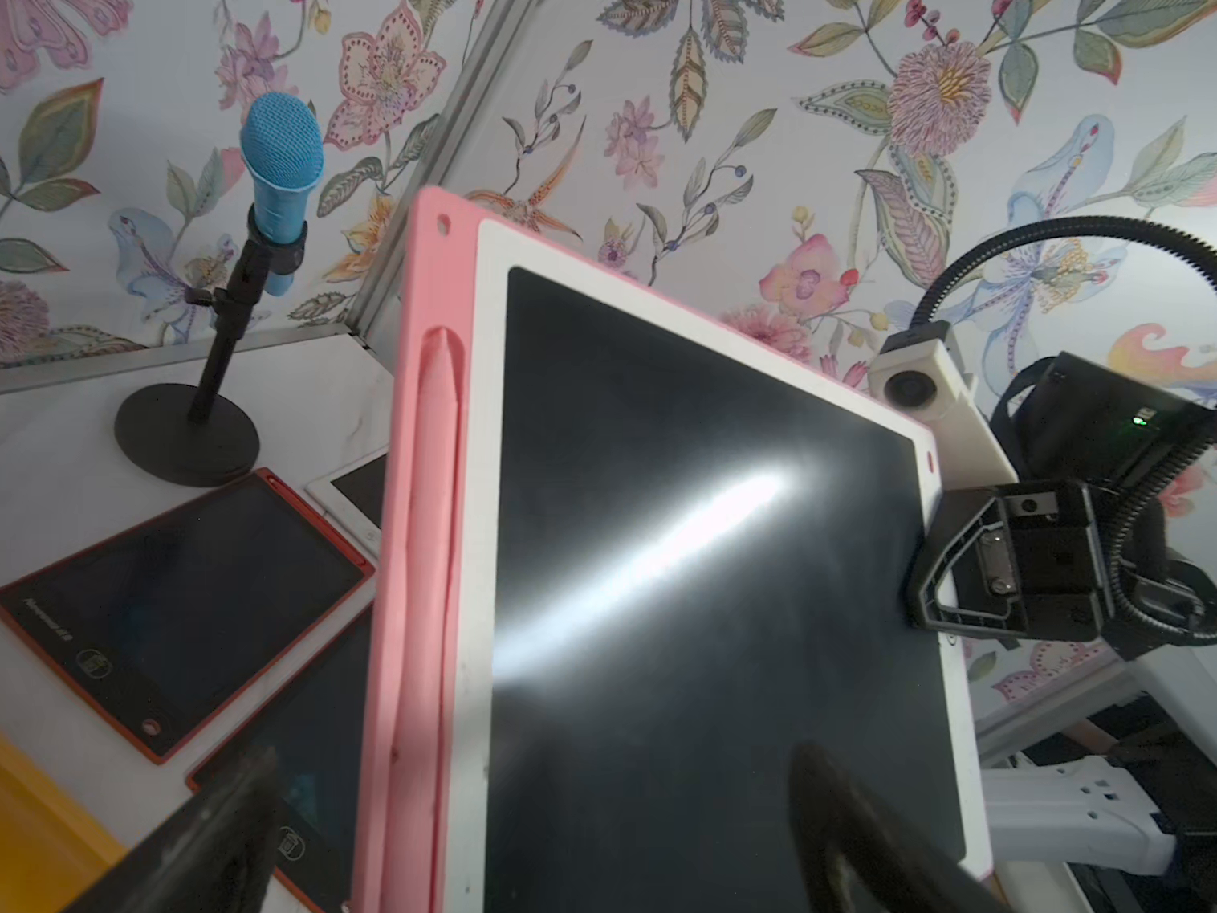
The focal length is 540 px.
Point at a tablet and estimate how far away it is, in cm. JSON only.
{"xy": [163, 617], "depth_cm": 37.4}
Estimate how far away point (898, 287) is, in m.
0.617
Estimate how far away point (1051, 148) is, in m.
0.541
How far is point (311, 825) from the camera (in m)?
0.343
